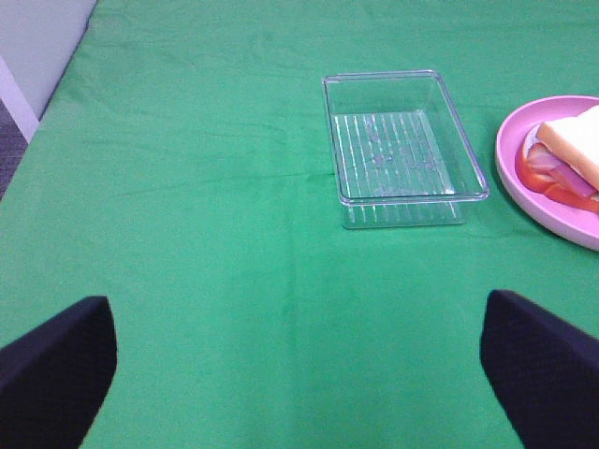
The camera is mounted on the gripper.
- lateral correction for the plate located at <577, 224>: right
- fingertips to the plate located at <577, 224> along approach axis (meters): 0.298
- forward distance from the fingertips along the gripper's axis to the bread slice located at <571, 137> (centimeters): 32.1
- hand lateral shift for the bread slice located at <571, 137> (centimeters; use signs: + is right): 25.8
